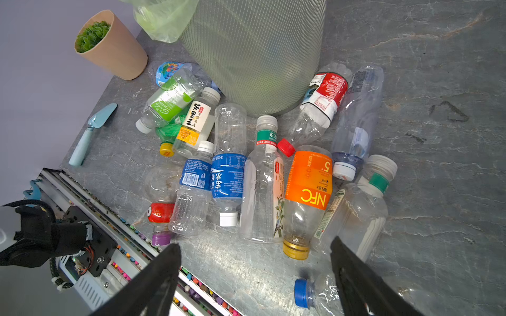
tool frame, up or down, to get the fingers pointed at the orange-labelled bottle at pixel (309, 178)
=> down
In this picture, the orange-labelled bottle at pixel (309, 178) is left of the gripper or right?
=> right
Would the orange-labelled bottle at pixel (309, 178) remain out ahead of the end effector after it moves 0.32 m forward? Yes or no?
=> no
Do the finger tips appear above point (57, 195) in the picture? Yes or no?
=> no
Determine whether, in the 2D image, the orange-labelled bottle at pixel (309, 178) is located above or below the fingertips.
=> above
